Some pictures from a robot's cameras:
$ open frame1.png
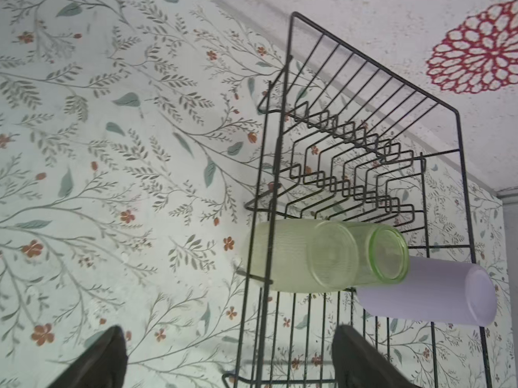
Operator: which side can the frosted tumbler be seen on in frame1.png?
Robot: Right
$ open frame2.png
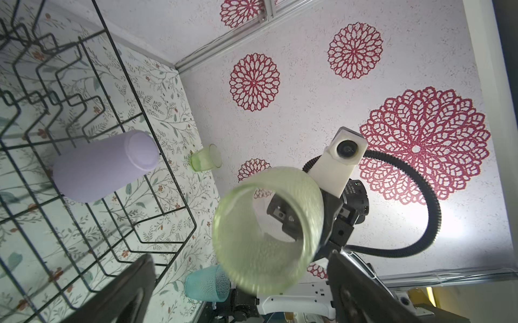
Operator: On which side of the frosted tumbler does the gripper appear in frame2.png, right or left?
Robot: Right
